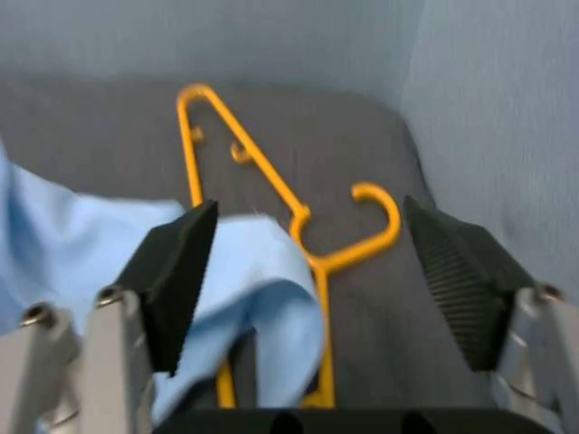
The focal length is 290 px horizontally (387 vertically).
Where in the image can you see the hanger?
(299, 212)

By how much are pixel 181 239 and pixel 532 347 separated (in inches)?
4.05

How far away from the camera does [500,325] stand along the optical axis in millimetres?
80

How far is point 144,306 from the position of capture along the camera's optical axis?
7.9 cm

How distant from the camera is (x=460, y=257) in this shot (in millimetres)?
92

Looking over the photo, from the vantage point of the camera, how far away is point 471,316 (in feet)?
0.288

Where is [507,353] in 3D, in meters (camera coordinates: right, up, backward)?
(0.060, -0.027, -0.079)

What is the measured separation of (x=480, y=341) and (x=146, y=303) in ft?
0.312

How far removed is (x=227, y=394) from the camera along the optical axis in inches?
8.56

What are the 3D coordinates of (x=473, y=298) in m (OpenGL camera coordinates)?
(0.056, -0.018, -0.087)

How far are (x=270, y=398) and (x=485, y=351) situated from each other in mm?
162

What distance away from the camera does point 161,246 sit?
0.316 ft

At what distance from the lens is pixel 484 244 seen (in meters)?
0.093

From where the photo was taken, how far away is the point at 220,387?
0.220 meters
